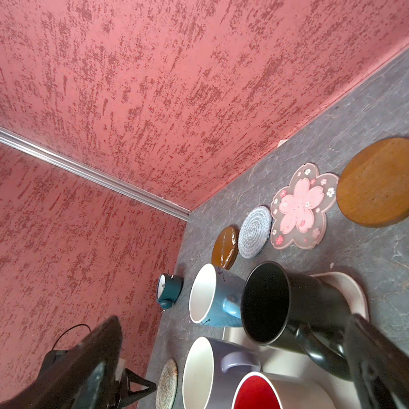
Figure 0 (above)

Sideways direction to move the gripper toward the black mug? Right.
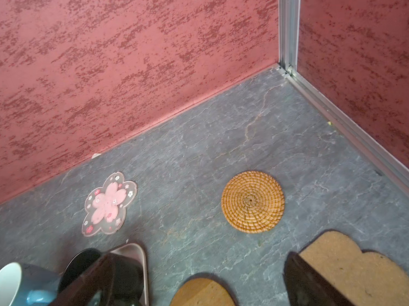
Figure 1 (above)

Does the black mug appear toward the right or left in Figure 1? Left.
